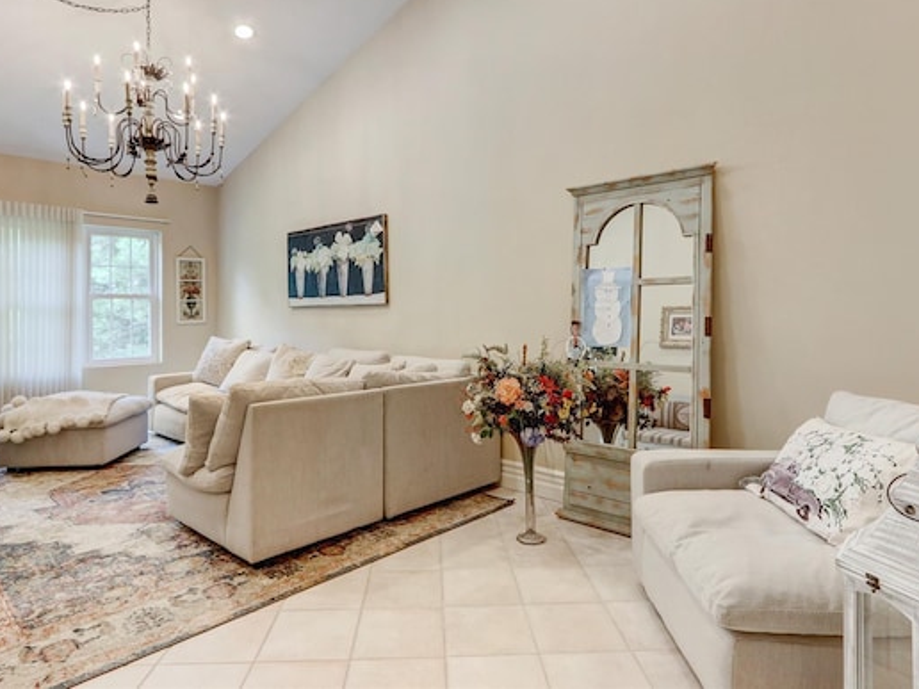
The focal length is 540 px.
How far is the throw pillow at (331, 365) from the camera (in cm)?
431.4
